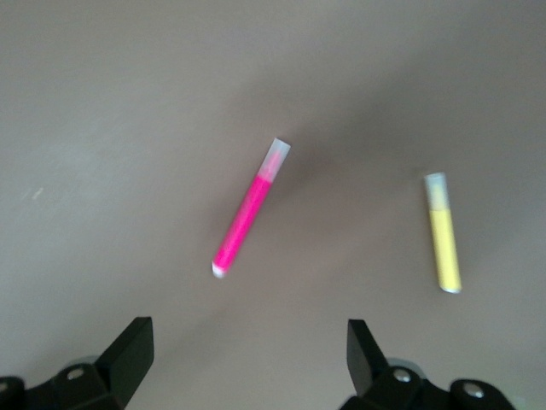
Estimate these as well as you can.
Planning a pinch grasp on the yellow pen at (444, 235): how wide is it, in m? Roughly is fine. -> About 0.02 metres
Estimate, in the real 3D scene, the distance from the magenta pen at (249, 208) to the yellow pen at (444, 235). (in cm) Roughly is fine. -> About 20 centimetres
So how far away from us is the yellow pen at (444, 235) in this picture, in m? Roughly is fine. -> About 0.34 metres
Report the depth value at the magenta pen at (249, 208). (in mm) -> About 308 millimetres
